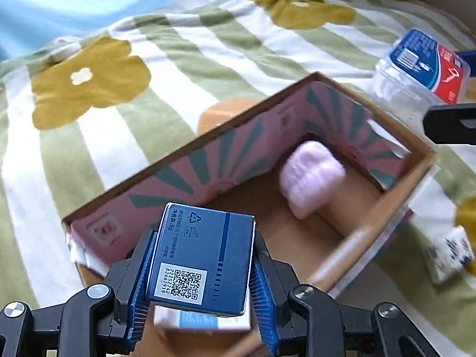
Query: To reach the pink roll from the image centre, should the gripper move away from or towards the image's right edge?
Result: towards
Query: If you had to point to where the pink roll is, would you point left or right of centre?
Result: right
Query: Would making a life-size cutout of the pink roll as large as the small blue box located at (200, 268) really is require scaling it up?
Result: no
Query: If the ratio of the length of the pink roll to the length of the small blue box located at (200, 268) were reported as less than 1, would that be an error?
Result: yes
